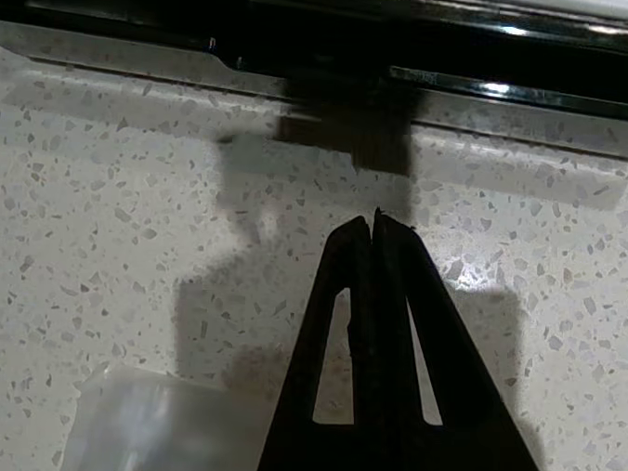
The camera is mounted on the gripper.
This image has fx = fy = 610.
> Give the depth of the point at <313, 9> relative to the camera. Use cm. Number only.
14.3
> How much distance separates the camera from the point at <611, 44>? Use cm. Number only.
13.5
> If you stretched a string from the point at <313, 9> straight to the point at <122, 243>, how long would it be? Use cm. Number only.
11.4
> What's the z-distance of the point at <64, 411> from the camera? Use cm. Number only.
21.6
